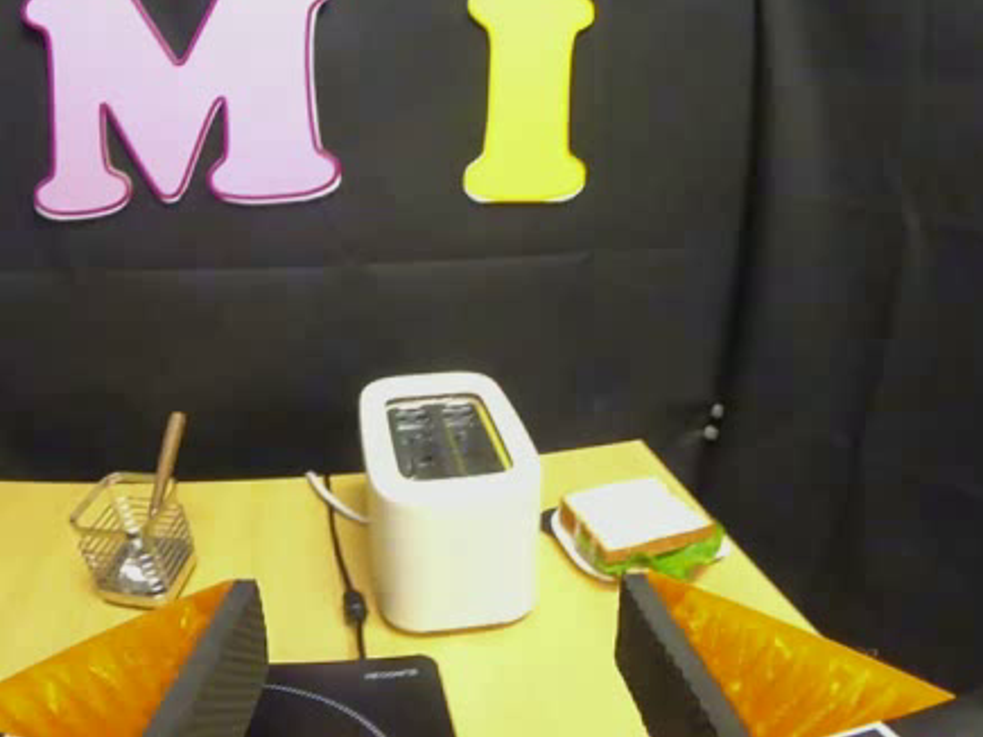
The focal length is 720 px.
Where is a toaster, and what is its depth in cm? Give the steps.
Location: (448, 498)
Edges: (369, 503), (543, 503)
Span in the image = 543 - 369 = 174 px
Physical span ≈ 12.5 cm
Depth = focal length · physical span / span in the image = 720 · 12.5 / 174 = 51.7 cm
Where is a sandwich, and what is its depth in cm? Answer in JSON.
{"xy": [640, 525], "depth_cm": 57.0}
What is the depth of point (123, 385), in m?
0.88
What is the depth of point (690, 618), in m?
0.12
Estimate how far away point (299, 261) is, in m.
0.91
